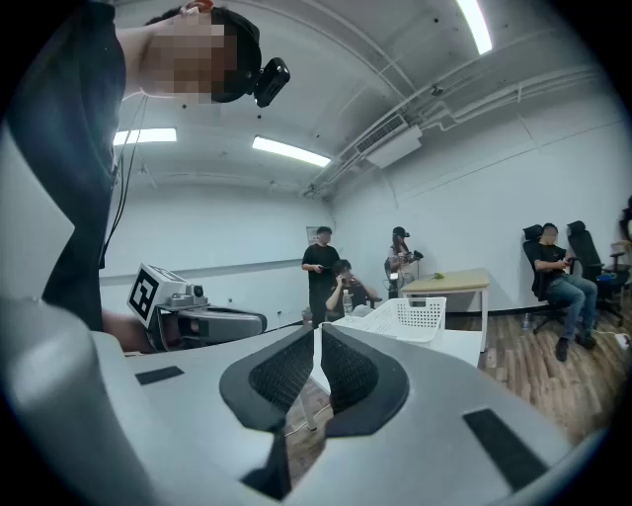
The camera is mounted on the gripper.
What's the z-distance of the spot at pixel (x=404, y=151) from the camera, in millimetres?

approx. 2045 mm

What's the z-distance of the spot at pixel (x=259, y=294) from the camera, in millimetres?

approx. 2759 mm

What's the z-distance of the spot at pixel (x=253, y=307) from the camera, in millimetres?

approx. 2643 mm

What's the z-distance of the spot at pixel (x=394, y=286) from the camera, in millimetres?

approx. 2118 mm

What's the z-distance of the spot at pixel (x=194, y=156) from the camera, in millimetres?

approx. 1905 mm

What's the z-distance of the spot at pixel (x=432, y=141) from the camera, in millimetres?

approx. 1821 mm

